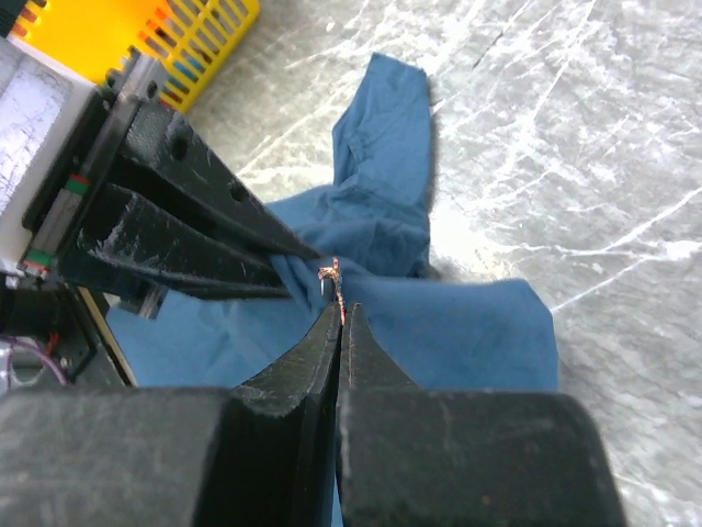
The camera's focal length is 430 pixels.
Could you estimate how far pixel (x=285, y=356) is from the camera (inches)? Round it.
I'd estimate 4 inches.
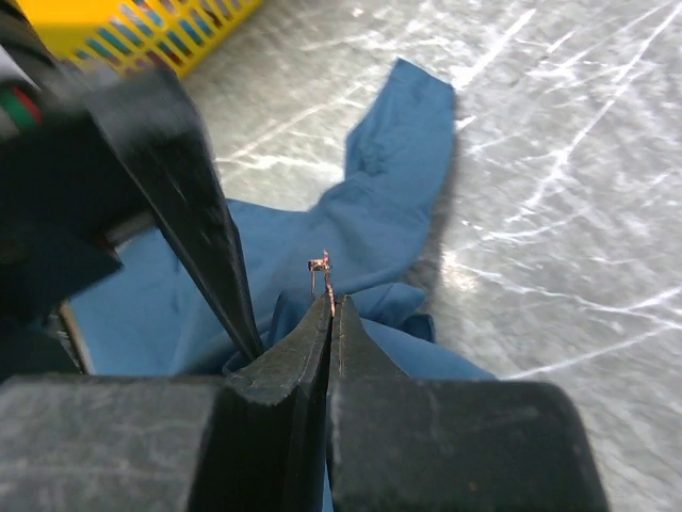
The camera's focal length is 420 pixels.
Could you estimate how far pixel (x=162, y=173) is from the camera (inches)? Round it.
I'd estimate 4 inches.
